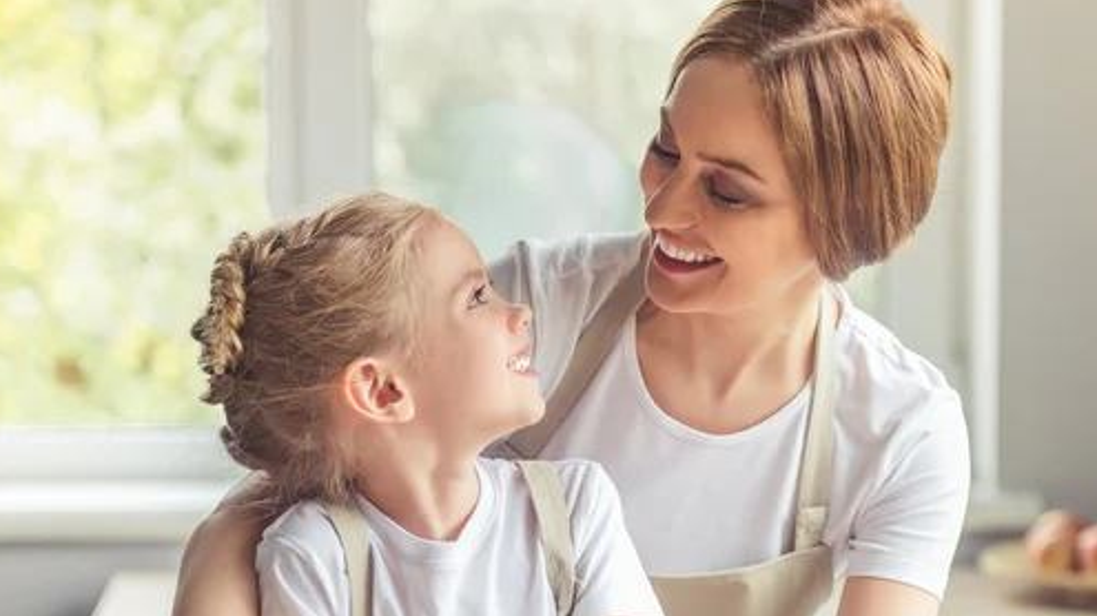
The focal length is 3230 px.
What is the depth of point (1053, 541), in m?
3.39
